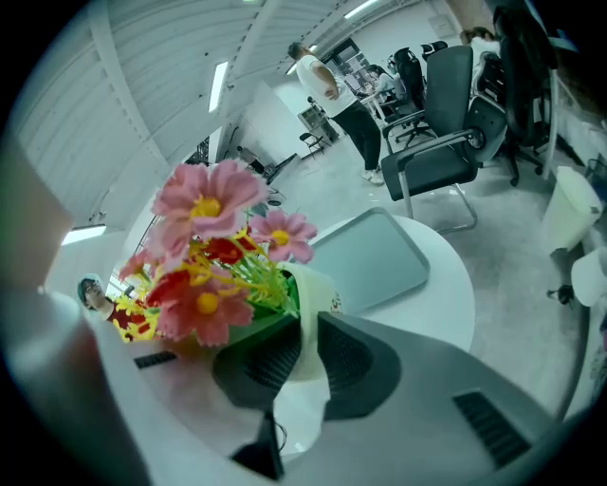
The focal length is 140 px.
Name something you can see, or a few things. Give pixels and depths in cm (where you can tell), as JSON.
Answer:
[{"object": "potted flower", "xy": [255, 276]}, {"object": "round white tabletop", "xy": [442, 294]}, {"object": "black chair", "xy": [446, 124]}, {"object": "tray", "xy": [375, 255], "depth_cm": 30.0}]

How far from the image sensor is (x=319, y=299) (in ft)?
0.36

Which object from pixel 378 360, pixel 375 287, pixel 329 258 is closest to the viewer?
pixel 378 360

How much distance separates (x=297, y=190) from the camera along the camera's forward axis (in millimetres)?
2965

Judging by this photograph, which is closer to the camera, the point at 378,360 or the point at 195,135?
the point at 378,360

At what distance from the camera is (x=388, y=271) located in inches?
10.23

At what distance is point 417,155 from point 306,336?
0.70 m

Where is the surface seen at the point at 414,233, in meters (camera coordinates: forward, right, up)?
(0.263, 0.226, 0.019)

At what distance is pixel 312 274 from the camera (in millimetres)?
116

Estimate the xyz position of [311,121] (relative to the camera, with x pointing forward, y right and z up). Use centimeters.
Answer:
(342.6, 9.8, 351.5)

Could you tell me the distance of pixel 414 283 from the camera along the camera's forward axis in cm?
21.3

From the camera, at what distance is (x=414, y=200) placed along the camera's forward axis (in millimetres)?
1047

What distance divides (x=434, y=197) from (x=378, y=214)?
3.501 ft

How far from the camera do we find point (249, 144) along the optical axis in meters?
4.39

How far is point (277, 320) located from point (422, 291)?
0.24 metres

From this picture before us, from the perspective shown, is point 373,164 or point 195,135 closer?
point 373,164

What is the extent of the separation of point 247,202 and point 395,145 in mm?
2470

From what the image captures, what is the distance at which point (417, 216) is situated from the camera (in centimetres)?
95.9
